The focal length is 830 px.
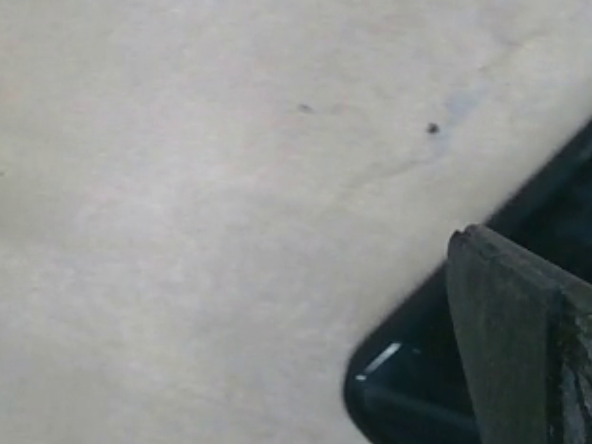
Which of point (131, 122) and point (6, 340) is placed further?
point (6, 340)

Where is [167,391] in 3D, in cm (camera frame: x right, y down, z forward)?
(-3.6, 4.7, 23.3)

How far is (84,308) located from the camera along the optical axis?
0.23m

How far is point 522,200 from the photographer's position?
0.20 meters

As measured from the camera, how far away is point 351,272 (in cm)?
21.6

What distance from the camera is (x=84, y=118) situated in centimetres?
21.7

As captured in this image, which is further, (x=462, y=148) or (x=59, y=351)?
(x=59, y=351)

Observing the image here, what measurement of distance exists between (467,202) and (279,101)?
5.2 centimetres

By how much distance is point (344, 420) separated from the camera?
22.6 cm

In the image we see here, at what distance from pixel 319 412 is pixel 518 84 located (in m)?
0.10

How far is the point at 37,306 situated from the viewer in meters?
0.23

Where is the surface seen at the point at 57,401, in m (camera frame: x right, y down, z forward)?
(-0.070, 0.052, 0.239)

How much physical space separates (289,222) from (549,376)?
111 millimetres

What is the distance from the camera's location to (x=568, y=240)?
194 mm

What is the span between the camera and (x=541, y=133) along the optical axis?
0.20 metres

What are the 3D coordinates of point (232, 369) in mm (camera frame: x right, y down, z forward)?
(-18, 40, 228)

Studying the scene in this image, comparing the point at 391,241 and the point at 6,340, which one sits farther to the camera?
the point at 6,340

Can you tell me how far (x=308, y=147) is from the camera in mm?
210

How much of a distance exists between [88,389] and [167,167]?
71 mm

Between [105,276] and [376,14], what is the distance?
0.333 feet

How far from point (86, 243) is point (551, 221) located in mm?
120
